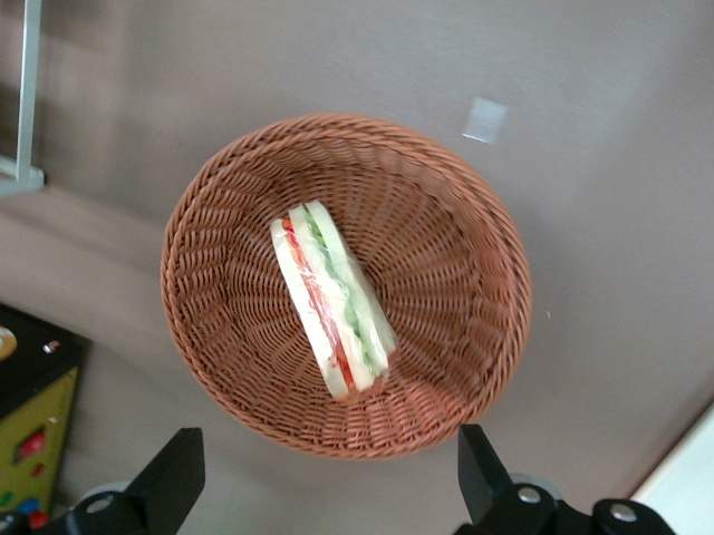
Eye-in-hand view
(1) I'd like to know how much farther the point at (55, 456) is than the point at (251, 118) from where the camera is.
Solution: 0.132 metres
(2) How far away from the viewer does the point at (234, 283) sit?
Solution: 0.394 metres
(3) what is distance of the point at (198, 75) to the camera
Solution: 0.347 metres
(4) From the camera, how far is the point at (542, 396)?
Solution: 0.410 metres
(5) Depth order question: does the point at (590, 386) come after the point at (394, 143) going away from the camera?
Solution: Yes
